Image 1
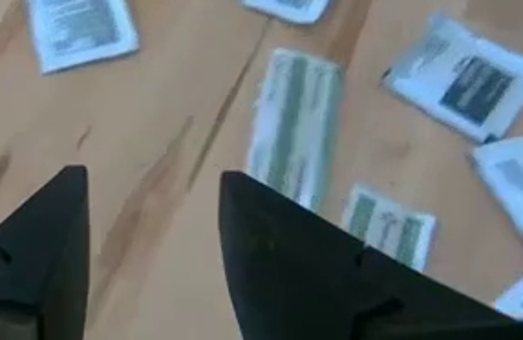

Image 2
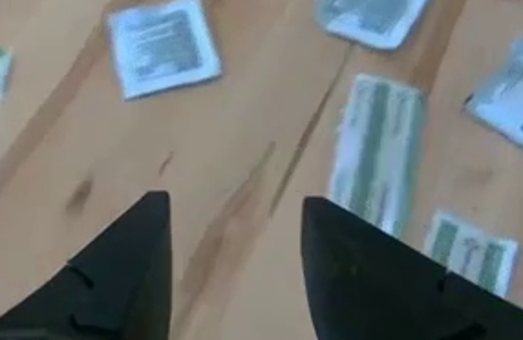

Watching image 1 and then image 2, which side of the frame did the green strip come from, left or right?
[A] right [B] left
B
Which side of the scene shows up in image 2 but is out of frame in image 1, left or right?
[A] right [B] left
B
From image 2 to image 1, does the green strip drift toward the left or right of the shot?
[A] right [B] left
B
